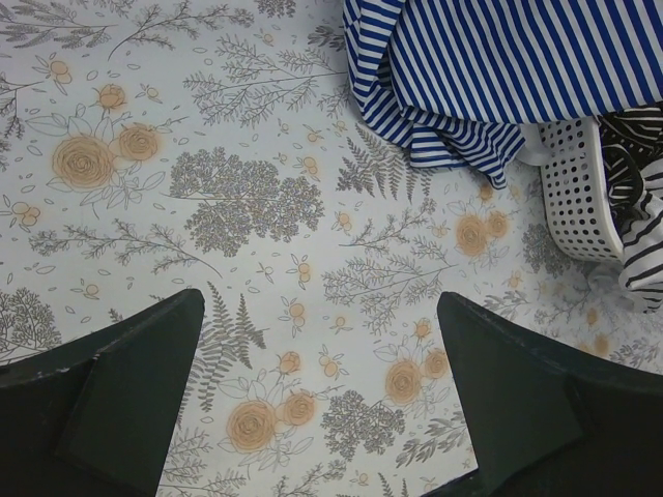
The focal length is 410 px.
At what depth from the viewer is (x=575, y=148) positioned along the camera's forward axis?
0.422 meters

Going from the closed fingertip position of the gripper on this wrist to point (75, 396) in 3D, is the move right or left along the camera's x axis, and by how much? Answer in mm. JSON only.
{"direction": "left", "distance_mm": 45}

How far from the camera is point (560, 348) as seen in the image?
3.61 inches

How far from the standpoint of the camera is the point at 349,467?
0.353 m

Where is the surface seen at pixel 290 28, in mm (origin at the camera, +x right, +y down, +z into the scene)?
(-30, -207, 373)

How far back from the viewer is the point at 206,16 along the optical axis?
1.122 ft

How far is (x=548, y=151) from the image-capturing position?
457 millimetres

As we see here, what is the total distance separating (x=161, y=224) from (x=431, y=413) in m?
0.302

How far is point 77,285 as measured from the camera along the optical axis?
0.284 m

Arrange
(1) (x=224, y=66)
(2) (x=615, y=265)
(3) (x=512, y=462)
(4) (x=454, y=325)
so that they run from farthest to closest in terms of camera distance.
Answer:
(2) (x=615, y=265), (1) (x=224, y=66), (4) (x=454, y=325), (3) (x=512, y=462)

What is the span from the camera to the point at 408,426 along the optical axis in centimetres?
38.1

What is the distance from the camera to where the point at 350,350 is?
365 mm

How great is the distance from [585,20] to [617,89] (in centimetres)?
5.7

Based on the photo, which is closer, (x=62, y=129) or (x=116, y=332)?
(x=116, y=332)

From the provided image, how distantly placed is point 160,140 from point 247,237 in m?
0.102

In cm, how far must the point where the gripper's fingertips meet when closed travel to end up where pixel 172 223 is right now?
20.6

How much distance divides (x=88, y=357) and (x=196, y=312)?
0.062m

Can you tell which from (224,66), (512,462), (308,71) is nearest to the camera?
(512,462)

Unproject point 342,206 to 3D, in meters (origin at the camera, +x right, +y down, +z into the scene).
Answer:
(0.017, -0.042, 0.376)

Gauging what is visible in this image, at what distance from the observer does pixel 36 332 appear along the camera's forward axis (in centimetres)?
27.2

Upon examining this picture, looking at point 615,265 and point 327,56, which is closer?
point 327,56

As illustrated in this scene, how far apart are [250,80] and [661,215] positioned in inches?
16.00

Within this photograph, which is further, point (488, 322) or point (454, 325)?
point (454, 325)

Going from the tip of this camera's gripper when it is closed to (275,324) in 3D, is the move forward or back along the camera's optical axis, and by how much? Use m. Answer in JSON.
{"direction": "forward", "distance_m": 0.190}

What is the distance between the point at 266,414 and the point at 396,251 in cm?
18.9

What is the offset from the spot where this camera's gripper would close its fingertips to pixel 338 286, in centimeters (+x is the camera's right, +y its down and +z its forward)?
(1.5, 1.3, 21.7)

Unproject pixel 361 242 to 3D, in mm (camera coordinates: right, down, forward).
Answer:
(35, -9, 380)
